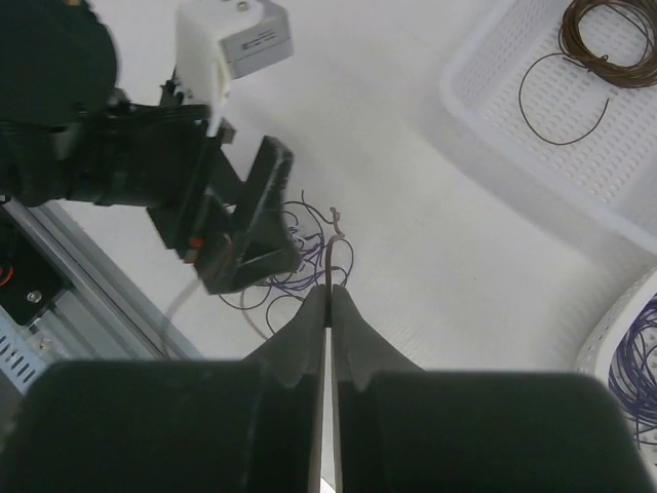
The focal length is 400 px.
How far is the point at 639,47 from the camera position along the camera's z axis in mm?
467

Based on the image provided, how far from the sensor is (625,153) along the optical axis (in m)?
0.445

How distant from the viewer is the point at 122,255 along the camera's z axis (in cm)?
46.1

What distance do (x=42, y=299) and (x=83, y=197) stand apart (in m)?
0.315

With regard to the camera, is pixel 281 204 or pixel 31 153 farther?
pixel 281 204

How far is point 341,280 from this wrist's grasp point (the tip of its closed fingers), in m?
0.292

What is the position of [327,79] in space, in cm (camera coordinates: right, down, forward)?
(-0.2, -21.1, 48.9)

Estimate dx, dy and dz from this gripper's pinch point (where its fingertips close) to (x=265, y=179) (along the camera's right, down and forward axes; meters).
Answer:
(-0.033, -0.056, 0.066)

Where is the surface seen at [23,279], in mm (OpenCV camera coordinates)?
(-349, 32, 450)

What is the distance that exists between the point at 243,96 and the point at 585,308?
0.459 metres

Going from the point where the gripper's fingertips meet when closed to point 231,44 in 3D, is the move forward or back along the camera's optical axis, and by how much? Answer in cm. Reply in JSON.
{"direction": "forward", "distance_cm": 4.8}

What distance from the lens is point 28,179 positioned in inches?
7.13

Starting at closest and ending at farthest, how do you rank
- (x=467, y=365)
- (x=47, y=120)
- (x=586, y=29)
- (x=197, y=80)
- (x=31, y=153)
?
(x=47, y=120), (x=31, y=153), (x=197, y=80), (x=467, y=365), (x=586, y=29)

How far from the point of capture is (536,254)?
1.427 feet

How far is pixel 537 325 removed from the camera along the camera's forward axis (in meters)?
0.421

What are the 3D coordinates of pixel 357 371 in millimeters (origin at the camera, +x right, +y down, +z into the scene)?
(5, 22, 72)

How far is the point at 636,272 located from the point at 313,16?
0.482 metres

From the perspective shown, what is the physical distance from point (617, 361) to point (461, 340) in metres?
0.155

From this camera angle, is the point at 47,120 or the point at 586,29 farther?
the point at 586,29

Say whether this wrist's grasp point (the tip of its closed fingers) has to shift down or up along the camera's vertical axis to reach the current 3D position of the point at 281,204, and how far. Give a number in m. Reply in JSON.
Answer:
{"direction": "up", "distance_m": 0.046}

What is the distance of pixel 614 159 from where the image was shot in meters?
0.444

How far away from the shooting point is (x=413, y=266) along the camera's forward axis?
0.440 metres

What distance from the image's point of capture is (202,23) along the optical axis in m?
0.194

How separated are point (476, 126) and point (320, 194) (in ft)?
0.596

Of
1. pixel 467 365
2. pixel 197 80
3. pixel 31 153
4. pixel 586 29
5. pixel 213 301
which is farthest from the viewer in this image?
pixel 586 29

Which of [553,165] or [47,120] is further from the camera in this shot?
[553,165]

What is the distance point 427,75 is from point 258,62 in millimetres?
331
